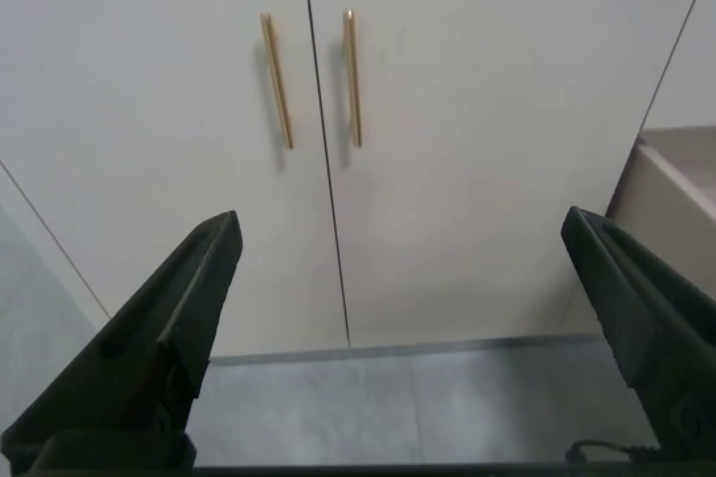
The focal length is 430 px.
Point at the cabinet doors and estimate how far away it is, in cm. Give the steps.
Position in the image: (314, 158)
Opposite edges: (20, 184), (322, 162)
Size in pixels = √((322 − 20)² + (184 − 162)²) = 303 px
Real size ≈ 37.0 cm
Depth = focal length × real size / size in pixels = 430 × 37.0 / 303 = 52.5 cm
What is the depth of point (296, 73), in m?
0.455
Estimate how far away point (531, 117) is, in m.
0.515
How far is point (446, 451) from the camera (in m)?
0.771
